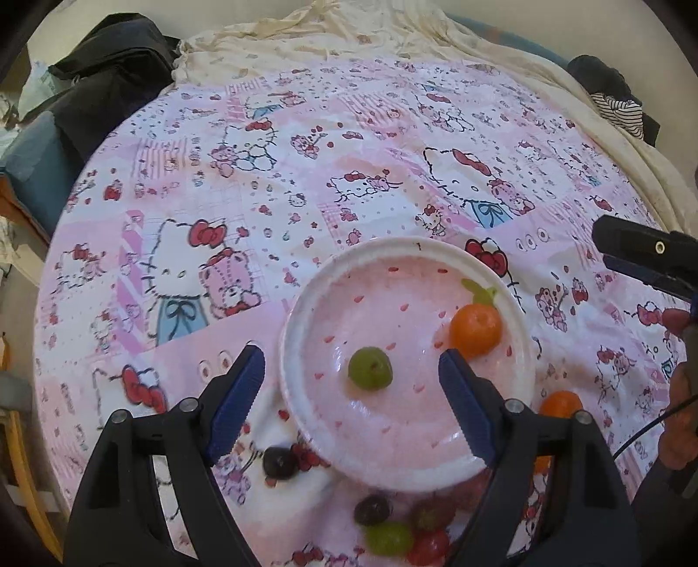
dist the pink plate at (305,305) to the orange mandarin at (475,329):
128 millimeters
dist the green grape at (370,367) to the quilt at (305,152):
264 millimeters
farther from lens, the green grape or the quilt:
the quilt
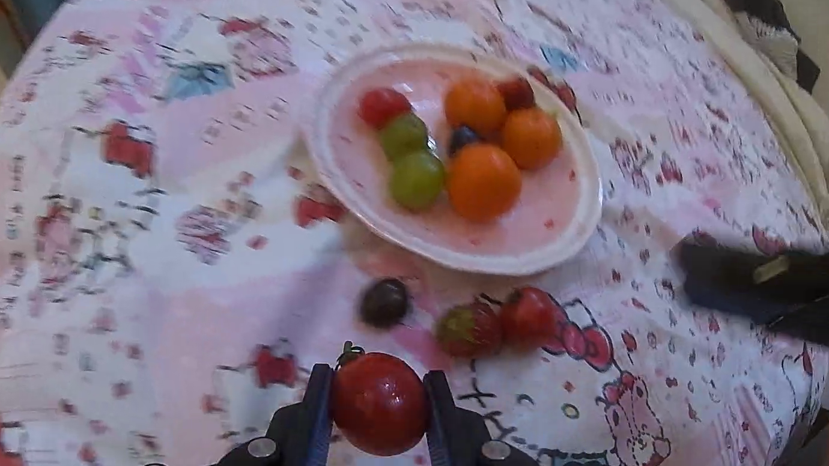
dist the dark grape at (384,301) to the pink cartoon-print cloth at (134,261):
136 millimeters
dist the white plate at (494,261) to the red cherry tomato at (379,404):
109 millimeters
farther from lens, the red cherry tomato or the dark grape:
the dark grape
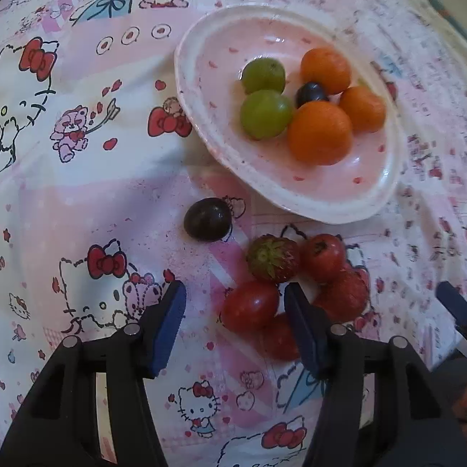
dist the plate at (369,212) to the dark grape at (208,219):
108 millimeters
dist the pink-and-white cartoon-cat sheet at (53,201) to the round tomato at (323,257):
154 millimeters
